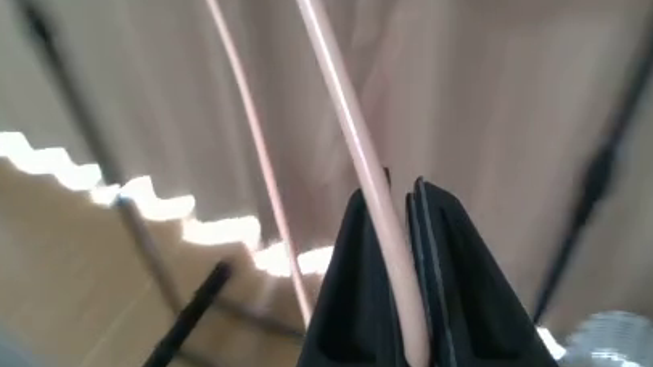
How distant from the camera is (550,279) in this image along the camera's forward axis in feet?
3.430

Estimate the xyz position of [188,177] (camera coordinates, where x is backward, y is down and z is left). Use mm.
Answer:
(-1228, -11, 312)

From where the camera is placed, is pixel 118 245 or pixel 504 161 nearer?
pixel 504 161

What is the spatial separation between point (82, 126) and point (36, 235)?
0.383m

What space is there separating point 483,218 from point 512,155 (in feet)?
0.553

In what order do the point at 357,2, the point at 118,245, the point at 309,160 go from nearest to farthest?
the point at 357,2 < the point at 309,160 < the point at 118,245

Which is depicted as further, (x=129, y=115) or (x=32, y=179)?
(x=32, y=179)

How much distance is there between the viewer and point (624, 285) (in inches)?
39.17

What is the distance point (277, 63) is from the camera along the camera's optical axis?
0.906 meters

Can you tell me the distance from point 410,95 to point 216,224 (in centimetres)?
67.0

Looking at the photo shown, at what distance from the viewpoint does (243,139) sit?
1.082m

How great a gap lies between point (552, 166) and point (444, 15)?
0.315 metres

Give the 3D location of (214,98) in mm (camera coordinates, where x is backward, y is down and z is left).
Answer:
(-1027, -159, 210)

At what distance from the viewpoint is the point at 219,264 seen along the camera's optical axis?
1.318 metres

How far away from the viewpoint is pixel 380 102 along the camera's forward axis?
888 millimetres

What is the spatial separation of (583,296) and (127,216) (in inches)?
44.65

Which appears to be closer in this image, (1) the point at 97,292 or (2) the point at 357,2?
(2) the point at 357,2

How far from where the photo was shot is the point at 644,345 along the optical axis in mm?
696

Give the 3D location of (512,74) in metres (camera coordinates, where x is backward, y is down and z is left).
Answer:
(-0.766, -0.160, -0.274)

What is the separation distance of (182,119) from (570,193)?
0.753 m

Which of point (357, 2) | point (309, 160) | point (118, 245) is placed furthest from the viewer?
point (118, 245)

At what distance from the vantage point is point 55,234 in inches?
55.95

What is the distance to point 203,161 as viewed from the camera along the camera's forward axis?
1169 mm
